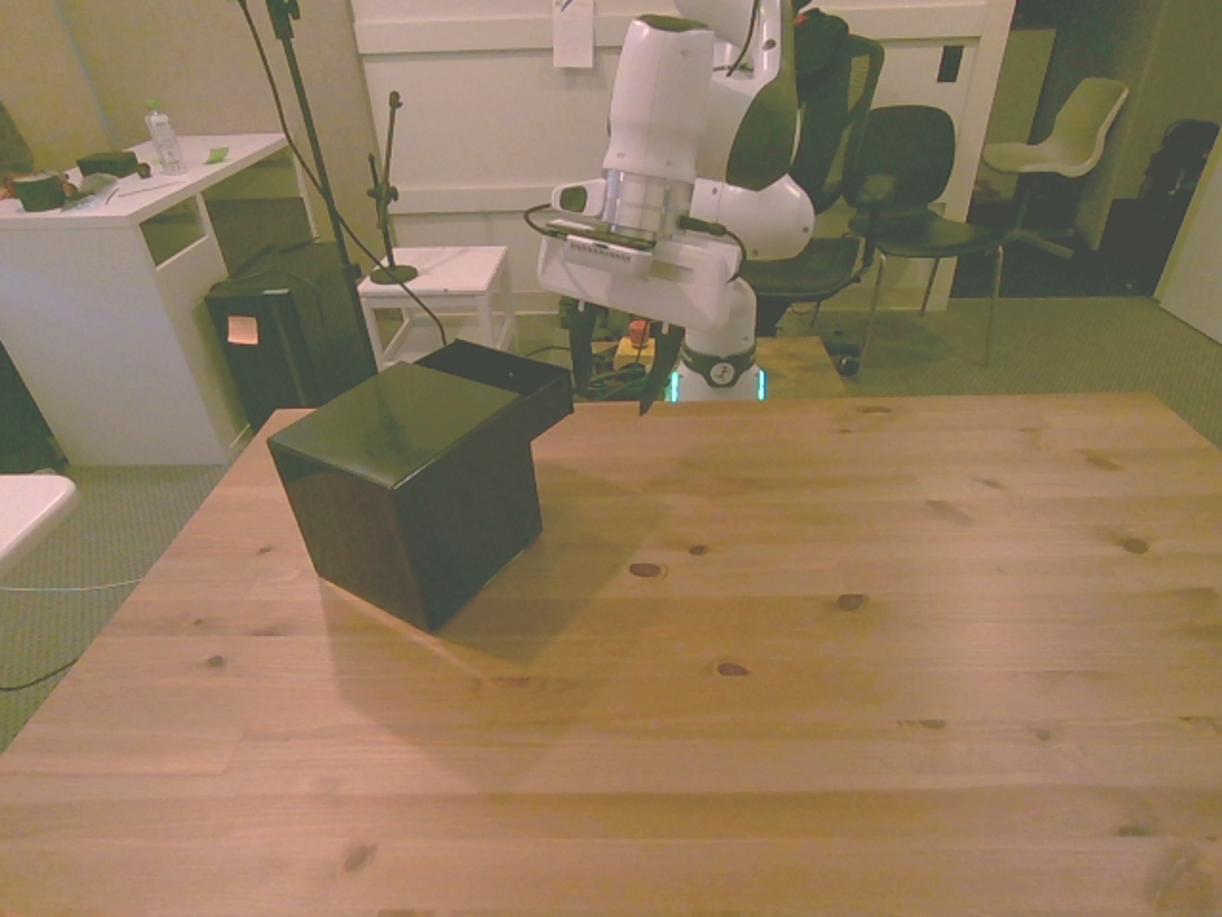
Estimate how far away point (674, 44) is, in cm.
60.9
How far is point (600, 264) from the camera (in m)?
0.715
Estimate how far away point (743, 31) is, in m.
0.797
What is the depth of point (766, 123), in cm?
68.7
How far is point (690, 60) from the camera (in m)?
0.614
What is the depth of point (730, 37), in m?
0.819
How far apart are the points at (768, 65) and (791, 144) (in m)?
0.097
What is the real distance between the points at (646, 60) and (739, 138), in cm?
12.5
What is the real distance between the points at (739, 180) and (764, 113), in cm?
6.4
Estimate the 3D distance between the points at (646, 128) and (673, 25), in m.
0.081
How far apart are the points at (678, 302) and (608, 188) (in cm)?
11.9
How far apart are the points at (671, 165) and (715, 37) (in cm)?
11.3
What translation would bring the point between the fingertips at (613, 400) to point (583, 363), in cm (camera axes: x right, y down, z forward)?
-3.1, -3.7, 0.1
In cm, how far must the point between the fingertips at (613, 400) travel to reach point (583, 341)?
6.7
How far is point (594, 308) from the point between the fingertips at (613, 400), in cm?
9.4
